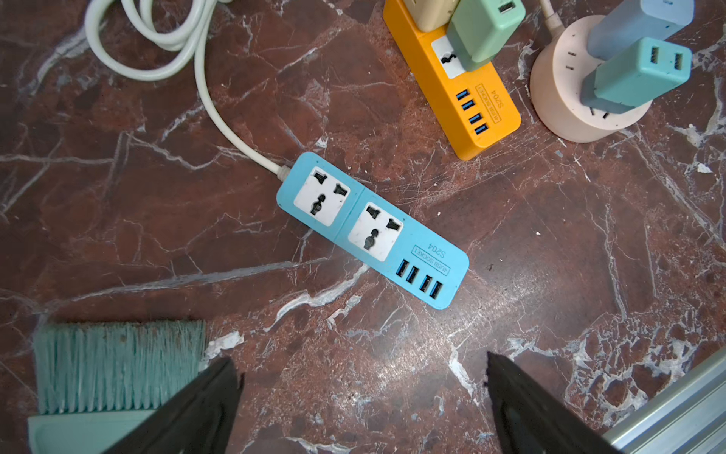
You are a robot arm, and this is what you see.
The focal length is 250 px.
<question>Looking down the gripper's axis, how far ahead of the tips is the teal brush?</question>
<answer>67 mm</answer>
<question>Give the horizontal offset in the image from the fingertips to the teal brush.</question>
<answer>196 mm left</answer>
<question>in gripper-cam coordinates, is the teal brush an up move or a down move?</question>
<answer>down</answer>
